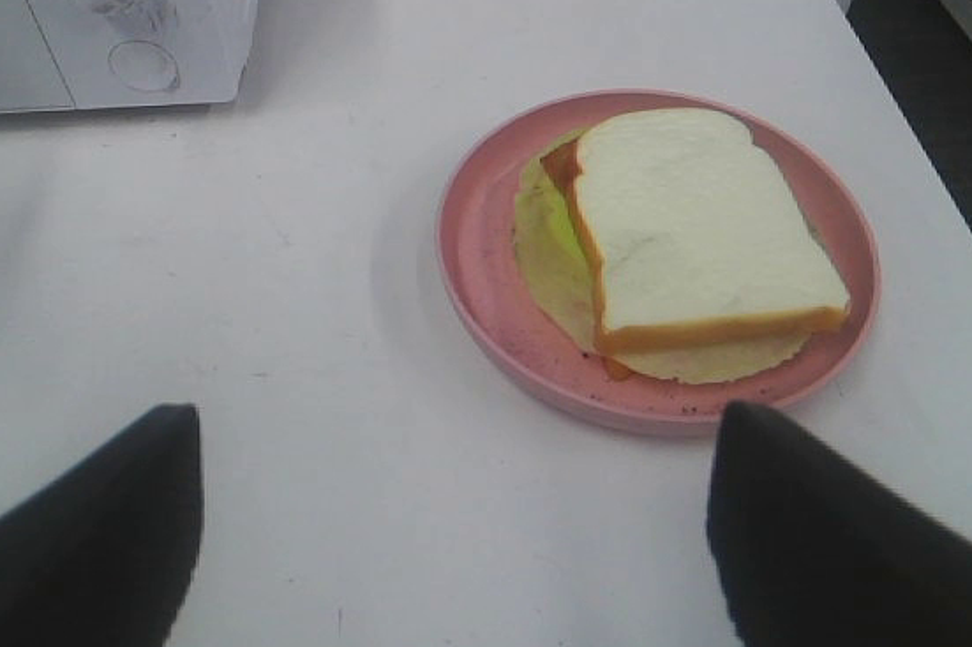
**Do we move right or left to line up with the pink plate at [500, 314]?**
right

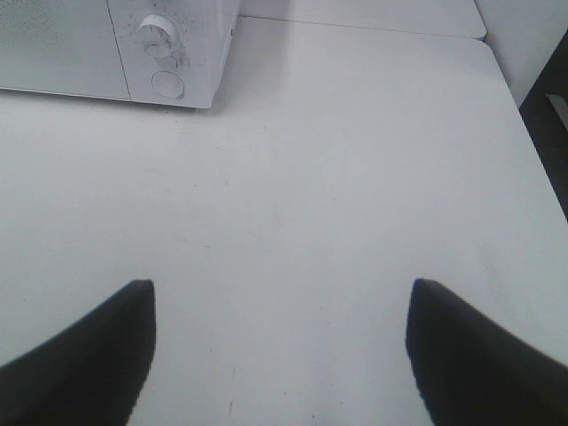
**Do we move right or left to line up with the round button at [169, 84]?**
left

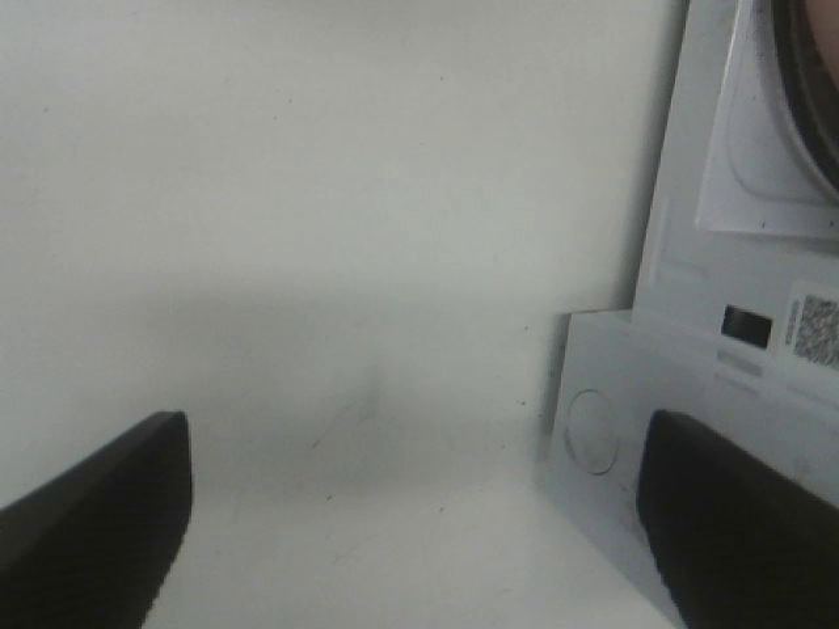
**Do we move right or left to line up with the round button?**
right

